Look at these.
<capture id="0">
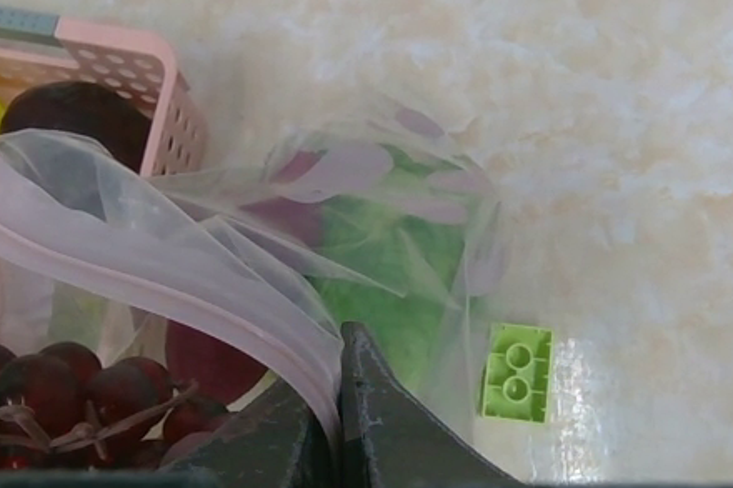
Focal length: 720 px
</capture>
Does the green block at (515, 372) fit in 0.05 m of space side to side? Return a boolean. true
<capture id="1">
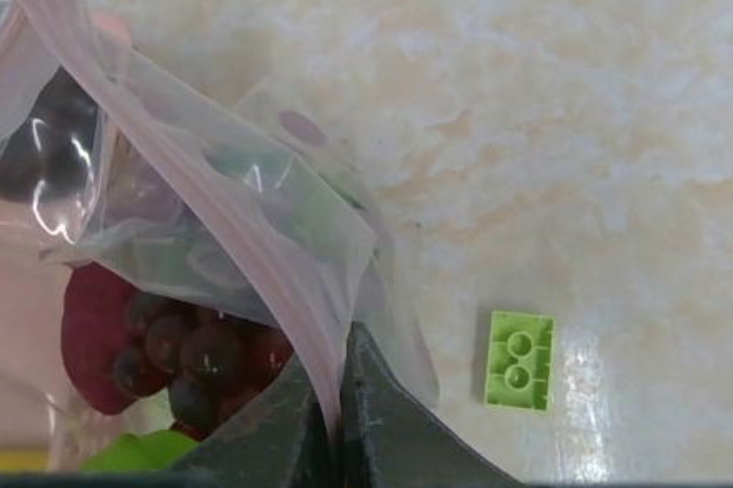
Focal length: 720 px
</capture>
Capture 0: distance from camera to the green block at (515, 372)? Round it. The depth of the green block at (515, 372) is 0.36 m.
